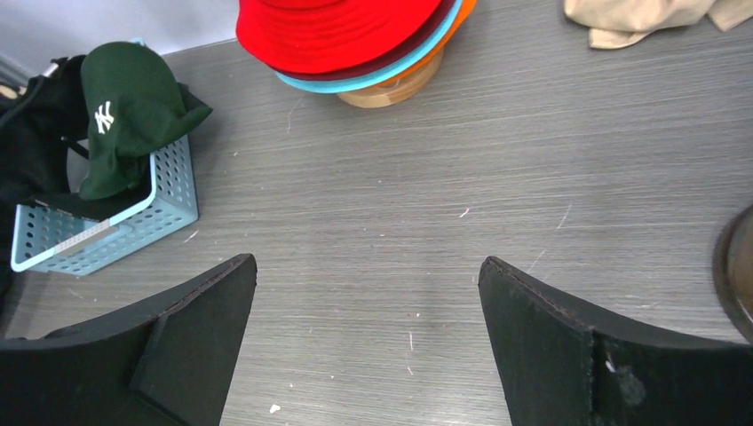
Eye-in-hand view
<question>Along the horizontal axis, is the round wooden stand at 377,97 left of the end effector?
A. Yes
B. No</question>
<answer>B. No</answer>
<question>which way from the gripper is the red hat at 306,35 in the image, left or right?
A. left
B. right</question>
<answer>A. left</answer>
